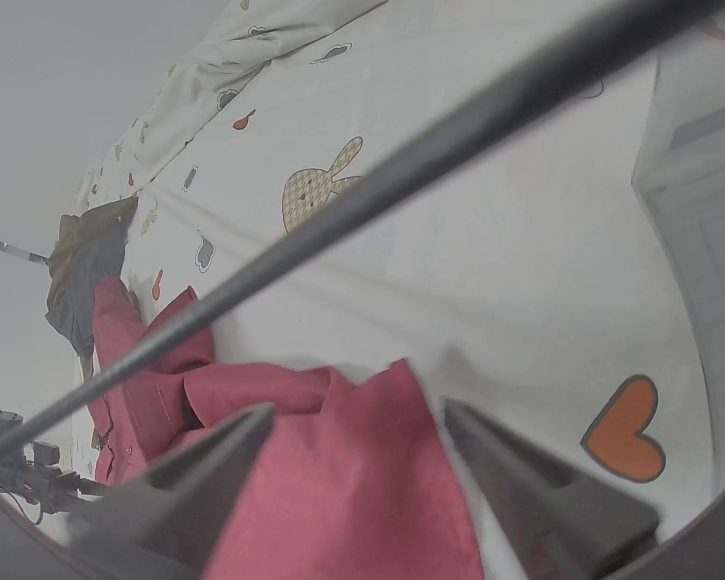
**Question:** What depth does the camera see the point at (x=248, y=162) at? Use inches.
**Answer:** 10

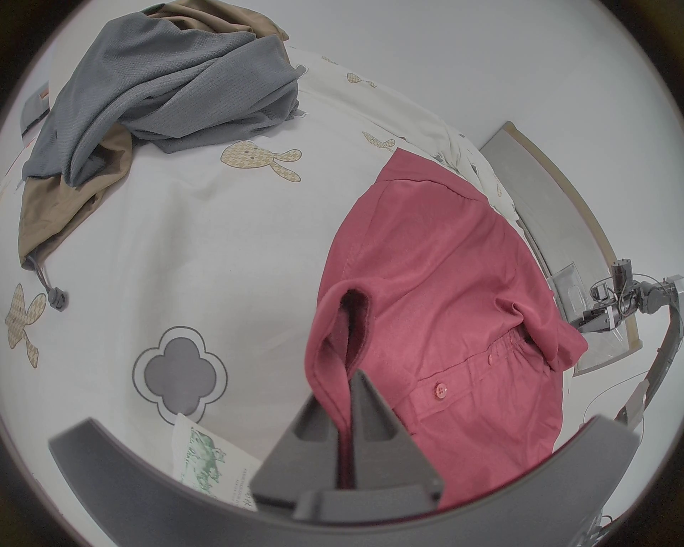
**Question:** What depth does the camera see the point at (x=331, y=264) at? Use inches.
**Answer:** 5

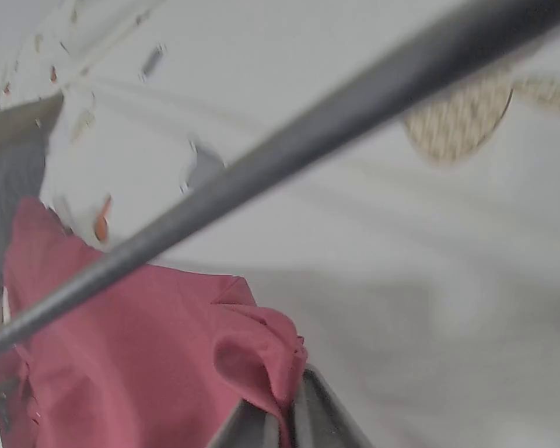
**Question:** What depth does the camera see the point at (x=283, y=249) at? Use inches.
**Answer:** 6

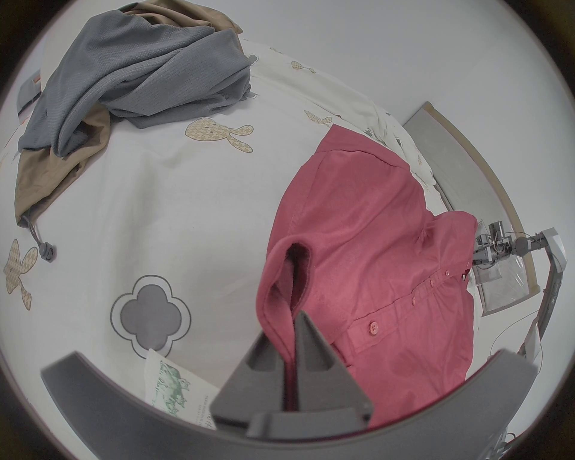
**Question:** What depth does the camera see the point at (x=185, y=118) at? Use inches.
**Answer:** 5

